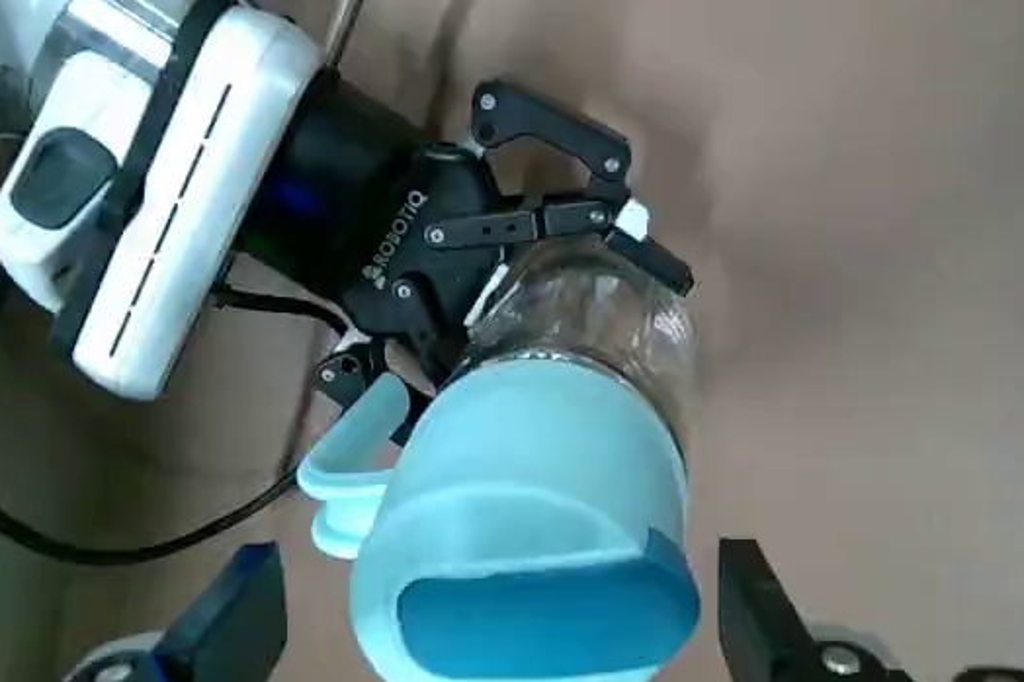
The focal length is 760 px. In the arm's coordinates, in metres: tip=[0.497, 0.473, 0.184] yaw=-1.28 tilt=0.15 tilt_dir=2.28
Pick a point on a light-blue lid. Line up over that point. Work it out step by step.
Light-blue lid: pixel (516, 565)
Going straight down, the gripper lands at: (506, 549)
Gap right in the picture ~ 0.008 m
Gap up in the picture ~ 0.012 m, after correcting for the viewing angle (in raw pixels, the point is below the landing spot)
Picture right, in the arm's axes = (cos(yaw), sin(yaw)) = (cos(-1.28), sin(-1.28)) = (0.287, -0.958)
Picture up, in the arm's axes = (-sin(yaw), cos(yaw)) = (0.958, 0.287)
Move = gap right * picture right + gap up * picture up = 0.008 * (0.287, -0.958) + 0.012 * (0.958, 0.287) = (0.014, -0.004) m
Goal = tip + move = (0.497, 0.473) + (0.014, -0.004) = (0.511, 0.469) m
Distance to move = sqrt(0.014**2 + (-0.004)**2) = 0.015 m
Lined up before the move (within 0.02 m)? 0.015 < 0.02, so yes
